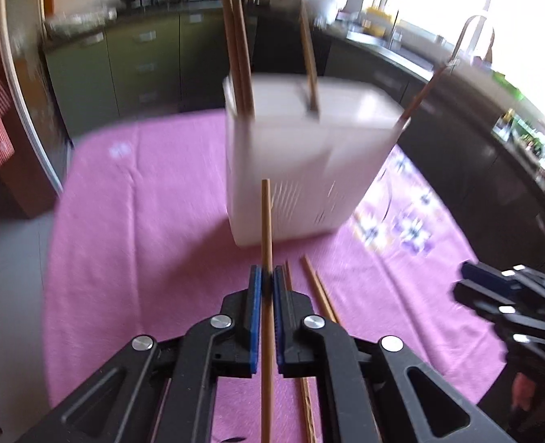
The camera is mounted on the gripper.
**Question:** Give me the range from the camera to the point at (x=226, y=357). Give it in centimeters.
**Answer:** Close to 6.7 cm.

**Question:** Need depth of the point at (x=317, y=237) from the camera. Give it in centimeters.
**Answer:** Somewhere near 28.5 cm.

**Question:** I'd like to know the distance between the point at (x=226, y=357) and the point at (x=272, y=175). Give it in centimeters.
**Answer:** About 13.7 cm, straight-line.

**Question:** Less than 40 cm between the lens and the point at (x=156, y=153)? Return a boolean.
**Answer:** True

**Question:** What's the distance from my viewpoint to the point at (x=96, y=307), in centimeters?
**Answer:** Around 19.2 cm.

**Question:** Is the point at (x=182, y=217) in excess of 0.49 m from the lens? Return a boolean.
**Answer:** False

